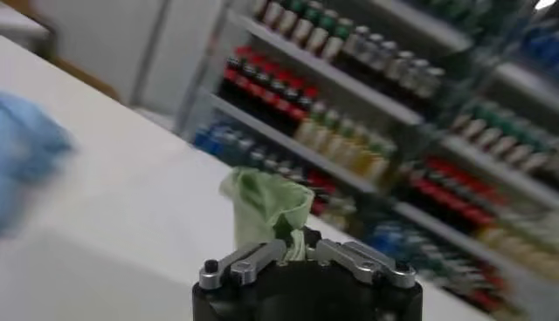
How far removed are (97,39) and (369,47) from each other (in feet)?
6.313

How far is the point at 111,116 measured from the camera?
576 mm

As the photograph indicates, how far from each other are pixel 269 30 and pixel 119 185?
1.049 m

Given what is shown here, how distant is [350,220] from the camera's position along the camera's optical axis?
55.67 inches

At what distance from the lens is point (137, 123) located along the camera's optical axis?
0.602 m

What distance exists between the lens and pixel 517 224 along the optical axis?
1.308m

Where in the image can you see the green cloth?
(267,205)

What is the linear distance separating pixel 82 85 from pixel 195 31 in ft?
4.759

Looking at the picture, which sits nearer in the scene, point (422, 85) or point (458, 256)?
point (422, 85)

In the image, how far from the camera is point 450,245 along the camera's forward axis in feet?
5.189

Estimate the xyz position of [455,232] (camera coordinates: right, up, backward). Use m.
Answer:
(0.817, -0.312, -1.328)

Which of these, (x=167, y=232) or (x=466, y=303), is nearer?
(x=167, y=232)

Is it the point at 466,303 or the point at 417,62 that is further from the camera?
the point at 466,303

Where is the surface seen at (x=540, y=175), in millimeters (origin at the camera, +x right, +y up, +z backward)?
(1161, -47, -1272)

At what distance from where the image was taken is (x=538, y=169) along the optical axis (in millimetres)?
1264

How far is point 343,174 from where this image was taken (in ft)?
4.346

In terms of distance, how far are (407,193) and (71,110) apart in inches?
51.29

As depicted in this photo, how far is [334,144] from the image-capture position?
52.23 inches
